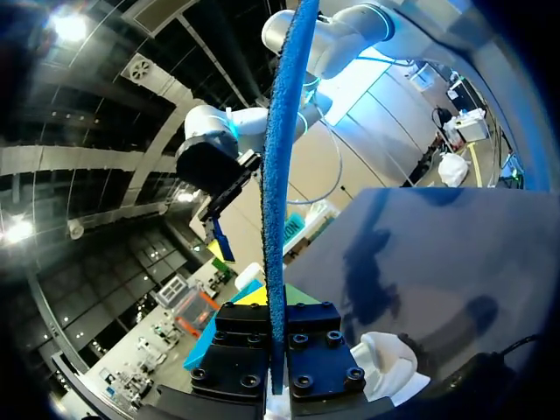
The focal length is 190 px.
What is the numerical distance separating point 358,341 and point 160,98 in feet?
24.683

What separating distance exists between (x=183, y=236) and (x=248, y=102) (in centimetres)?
691.4

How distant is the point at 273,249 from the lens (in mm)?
61

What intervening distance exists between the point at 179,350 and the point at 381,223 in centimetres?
707.6

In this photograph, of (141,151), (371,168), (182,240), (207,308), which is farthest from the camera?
(182,240)

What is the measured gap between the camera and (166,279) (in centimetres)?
657.1

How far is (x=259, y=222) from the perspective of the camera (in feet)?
7.903

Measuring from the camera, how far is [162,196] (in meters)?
7.658

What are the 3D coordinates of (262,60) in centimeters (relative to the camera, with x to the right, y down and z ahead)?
(-62.0, -612.7, 548.5)

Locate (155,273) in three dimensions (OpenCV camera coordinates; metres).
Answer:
(-5.261, 2.523, 6.351)

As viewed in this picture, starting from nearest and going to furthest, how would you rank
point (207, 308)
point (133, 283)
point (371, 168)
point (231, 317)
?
point (231, 317) < point (371, 168) < point (207, 308) < point (133, 283)

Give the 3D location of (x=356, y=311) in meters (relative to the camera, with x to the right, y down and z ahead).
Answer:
(0.165, 0.205, 0.329)

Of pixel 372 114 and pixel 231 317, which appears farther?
pixel 372 114

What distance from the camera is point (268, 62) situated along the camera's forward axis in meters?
5.696

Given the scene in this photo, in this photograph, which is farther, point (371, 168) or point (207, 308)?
point (207, 308)

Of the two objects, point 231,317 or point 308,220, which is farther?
point 308,220

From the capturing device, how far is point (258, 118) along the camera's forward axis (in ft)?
1.153

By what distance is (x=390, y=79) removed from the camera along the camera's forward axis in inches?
64.43

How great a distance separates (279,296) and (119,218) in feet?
28.363

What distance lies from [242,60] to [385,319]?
7.468m

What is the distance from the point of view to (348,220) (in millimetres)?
791

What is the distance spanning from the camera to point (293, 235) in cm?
175.8

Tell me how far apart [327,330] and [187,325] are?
3264mm
